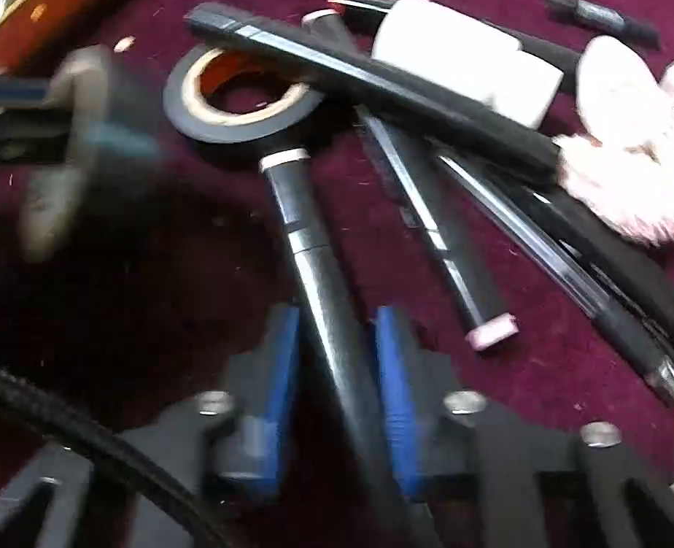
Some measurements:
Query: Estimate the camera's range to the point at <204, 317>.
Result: approx. 13.2 centimeters
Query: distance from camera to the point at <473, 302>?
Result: approx. 11.7 centimeters
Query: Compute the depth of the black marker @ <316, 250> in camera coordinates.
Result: approx. 12.6 centimeters
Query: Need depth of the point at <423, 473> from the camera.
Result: approx. 7.2 centimeters
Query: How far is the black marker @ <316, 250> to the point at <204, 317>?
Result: approx. 4.0 centimeters
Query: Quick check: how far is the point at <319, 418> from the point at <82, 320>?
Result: approx. 8.3 centimeters
